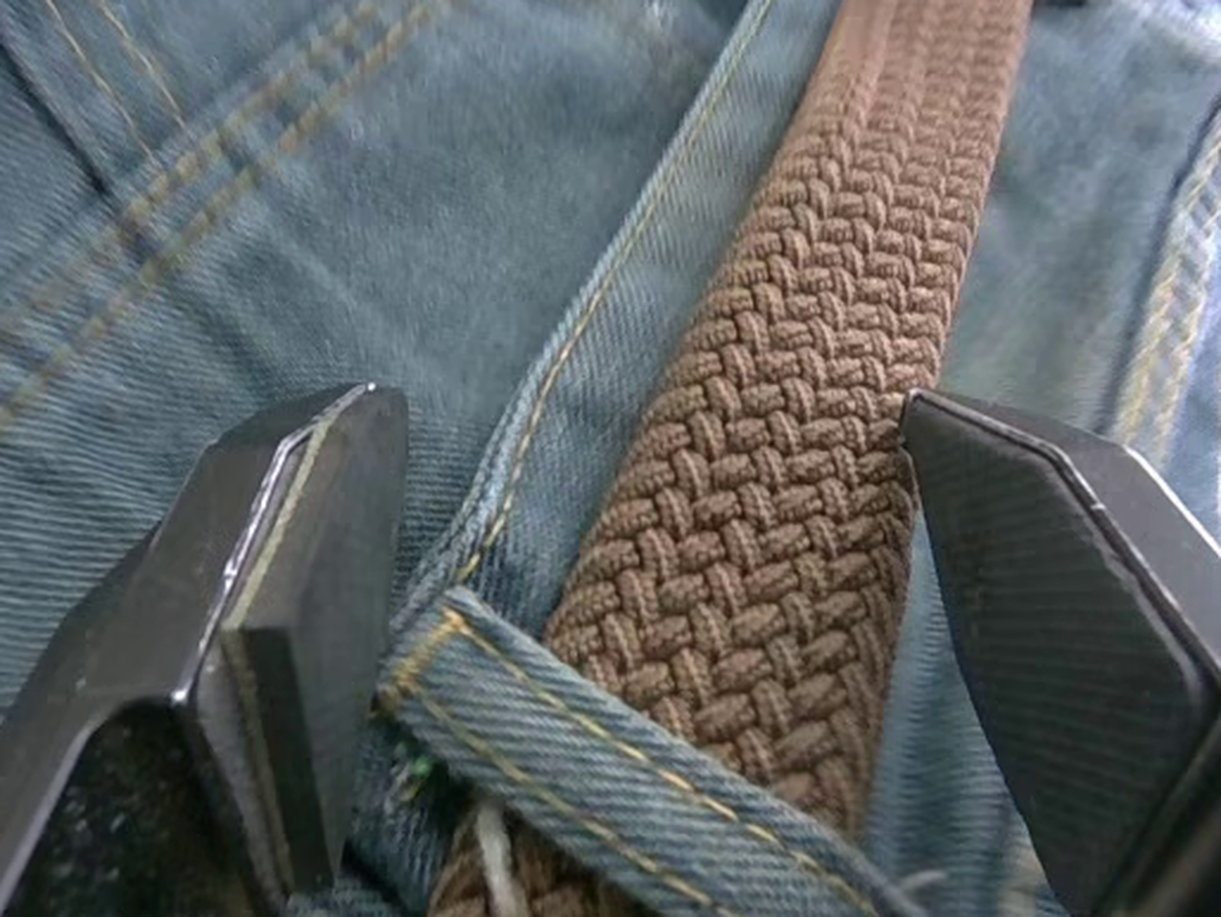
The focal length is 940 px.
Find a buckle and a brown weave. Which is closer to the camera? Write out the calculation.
Buckle: pixel (160, 789), depth ≈ 5.7 cm
Brown weave: pixel (735, 587), depth ≈ 8.6 cm
Depths: 5.7 < 8.6
Closer: buckle
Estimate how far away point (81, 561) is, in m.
0.082
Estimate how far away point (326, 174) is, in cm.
10.7
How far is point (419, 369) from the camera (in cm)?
10.5
